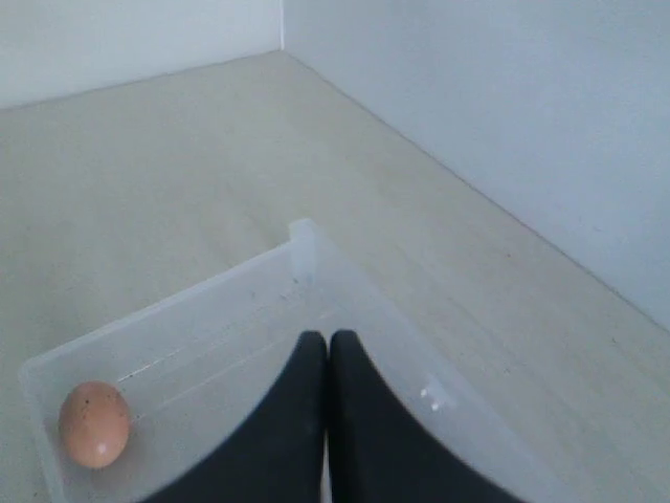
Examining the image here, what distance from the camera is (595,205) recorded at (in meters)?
0.494

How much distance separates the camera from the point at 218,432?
374 millimetres

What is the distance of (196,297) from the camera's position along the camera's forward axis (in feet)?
1.403

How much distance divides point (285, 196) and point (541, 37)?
30.4 cm

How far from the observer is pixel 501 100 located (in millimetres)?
539

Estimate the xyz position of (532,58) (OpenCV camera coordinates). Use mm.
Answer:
(188, -164, 493)

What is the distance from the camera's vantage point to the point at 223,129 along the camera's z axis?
699 millimetres

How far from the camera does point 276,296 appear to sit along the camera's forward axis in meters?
0.474

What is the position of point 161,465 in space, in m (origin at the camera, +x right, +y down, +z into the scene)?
(-0.117, 0.160, 0.354)

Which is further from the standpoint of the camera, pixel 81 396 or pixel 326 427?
pixel 81 396

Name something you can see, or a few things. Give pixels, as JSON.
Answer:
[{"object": "clear box", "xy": [305, 237]}]

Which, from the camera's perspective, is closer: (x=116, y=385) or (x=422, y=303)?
(x=116, y=385)

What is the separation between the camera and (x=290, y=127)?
71.3 centimetres

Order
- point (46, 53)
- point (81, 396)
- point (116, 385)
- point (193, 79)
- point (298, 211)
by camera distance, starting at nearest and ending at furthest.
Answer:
point (81, 396) → point (116, 385) → point (298, 211) → point (46, 53) → point (193, 79)

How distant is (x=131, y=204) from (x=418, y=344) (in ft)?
1.121

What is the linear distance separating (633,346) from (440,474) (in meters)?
0.468

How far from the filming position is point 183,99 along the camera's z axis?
75.9cm

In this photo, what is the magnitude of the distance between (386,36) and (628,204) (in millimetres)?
352
